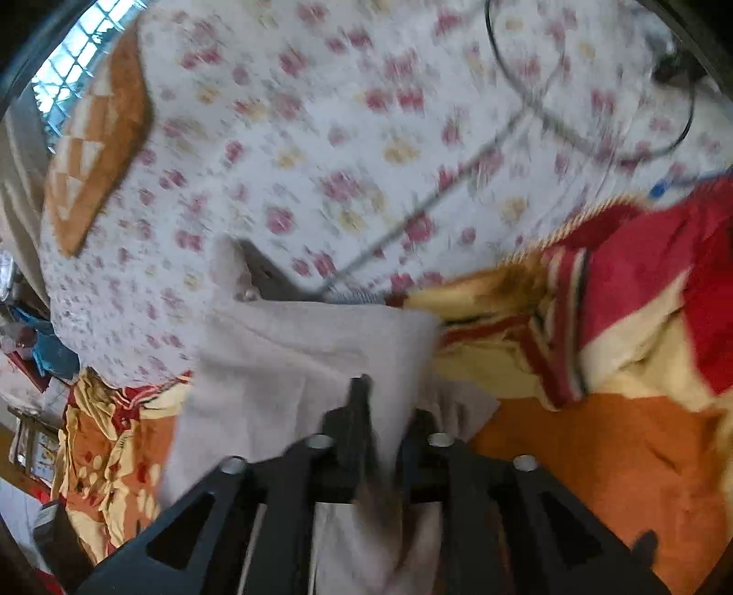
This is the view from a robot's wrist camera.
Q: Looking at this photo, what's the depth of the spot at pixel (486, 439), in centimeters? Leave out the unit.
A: 15.3
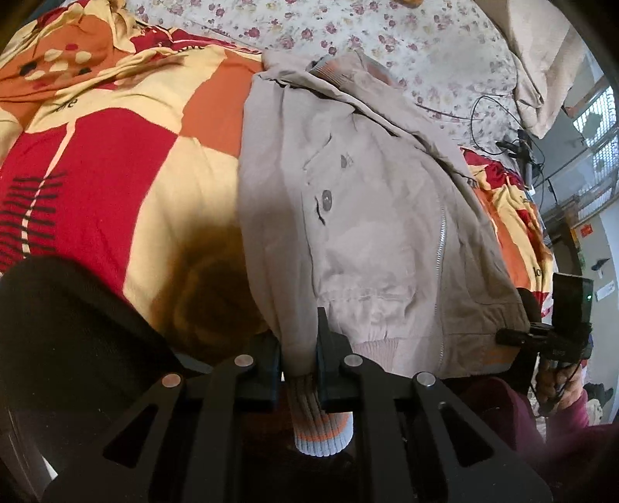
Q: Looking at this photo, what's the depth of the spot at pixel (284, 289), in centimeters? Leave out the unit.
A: 10.4
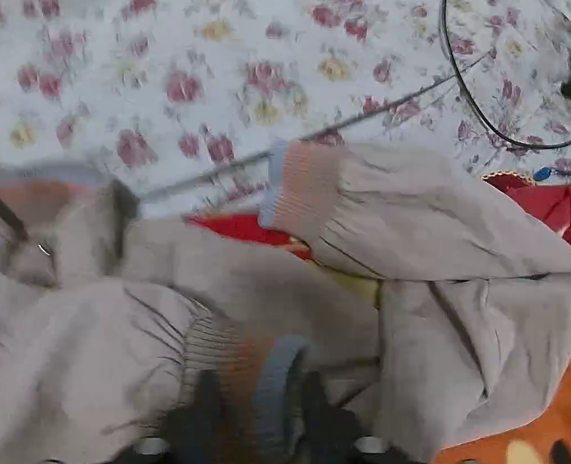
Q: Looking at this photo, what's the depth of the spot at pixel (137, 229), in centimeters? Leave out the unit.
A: 23.5
